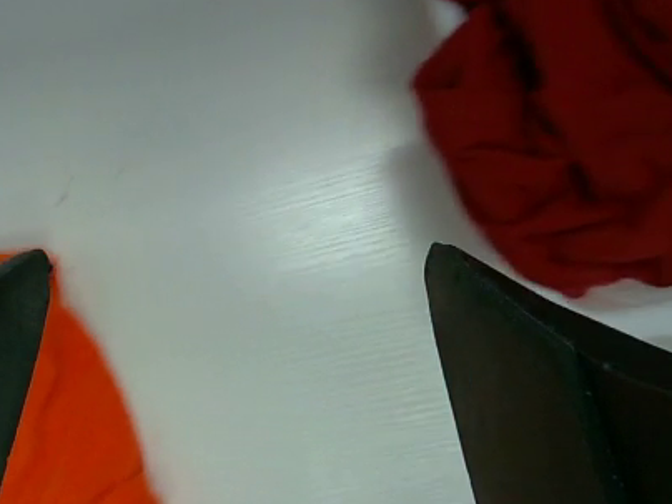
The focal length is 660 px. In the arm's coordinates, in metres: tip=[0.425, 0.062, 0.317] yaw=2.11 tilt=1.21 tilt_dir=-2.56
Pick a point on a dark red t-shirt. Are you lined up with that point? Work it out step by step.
Dark red t-shirt: pixel (589, 108)
Where the gripper would land, going straight down: (308, 358)
Error right in the image ≈ 0.153 m
Error up in the image ≈ 0.110 m
Image right, in the arm's axes = (cos(yaw), sin(yaw)) = (cos(2.11), sin(2.11)) = (-0.513, 0.858)
Image up, in the arm's axes = (-sin(yaw), cos(yaw)) = (-0.858, -0.513)
Move = error right × image right + error up × image up = 0.153 × (-0.513, 0.858) + 0.110 × (-0.858, -0.513) = (-0.173, 0.075) m
Goal = tip + move = (0.425, 0.062) + (-0.173, 0.075) = (0.252, 0.137) m
Distance to move = √((-0.173)² + 0.075²) = 0.189 m
Lined up (within 0.02 m)? 0.189 ≥ 0.02, so no
